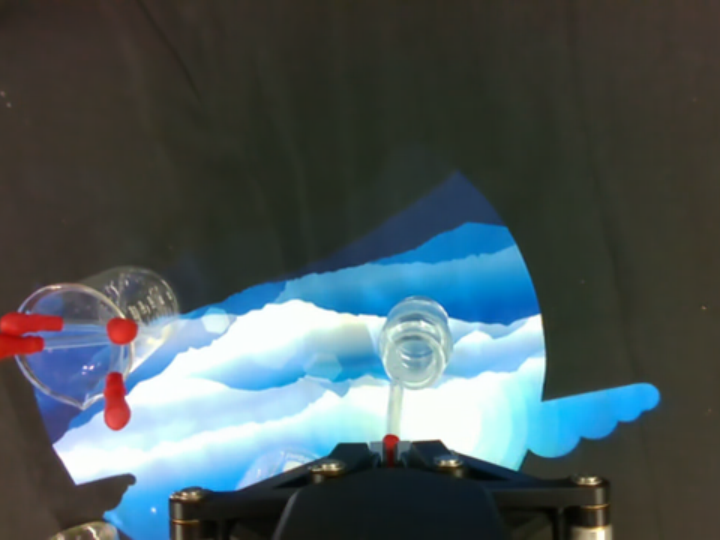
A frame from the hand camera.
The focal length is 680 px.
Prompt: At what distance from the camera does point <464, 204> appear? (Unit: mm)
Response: 447 mm

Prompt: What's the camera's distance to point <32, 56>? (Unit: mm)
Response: 460 mm

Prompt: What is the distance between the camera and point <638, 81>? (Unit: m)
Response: 0.421 m

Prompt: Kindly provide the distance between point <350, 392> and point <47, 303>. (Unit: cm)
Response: 20.1 cm

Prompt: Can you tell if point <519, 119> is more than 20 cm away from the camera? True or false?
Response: true

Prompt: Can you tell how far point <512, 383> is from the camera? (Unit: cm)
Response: 46.5 cm

